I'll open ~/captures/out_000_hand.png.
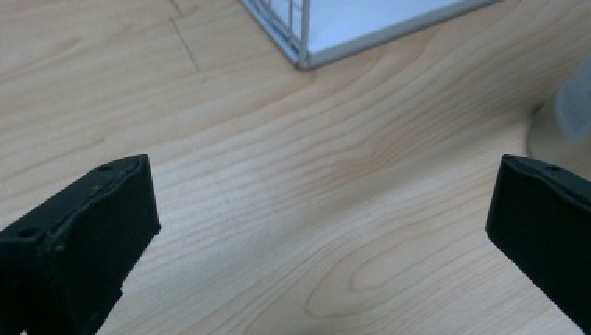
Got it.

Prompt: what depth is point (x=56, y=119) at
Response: Somewhere near 19 cm.

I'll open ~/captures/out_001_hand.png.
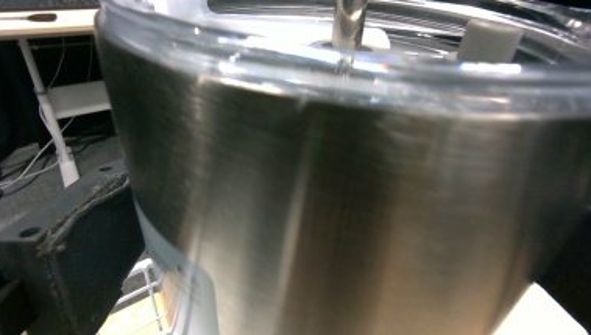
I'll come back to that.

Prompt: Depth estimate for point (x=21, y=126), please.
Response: About 174 cm from the camera.

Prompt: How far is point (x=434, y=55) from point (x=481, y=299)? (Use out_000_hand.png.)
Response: Approximately 16 cm.

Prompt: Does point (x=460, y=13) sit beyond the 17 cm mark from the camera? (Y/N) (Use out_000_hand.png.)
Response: Y.

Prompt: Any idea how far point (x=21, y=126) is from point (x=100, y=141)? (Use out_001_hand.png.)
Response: approx 36 cm

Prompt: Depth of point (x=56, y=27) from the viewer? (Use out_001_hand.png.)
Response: It's roughly 112 cm from the lens.

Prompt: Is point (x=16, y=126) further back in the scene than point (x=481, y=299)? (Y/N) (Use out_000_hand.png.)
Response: Y.

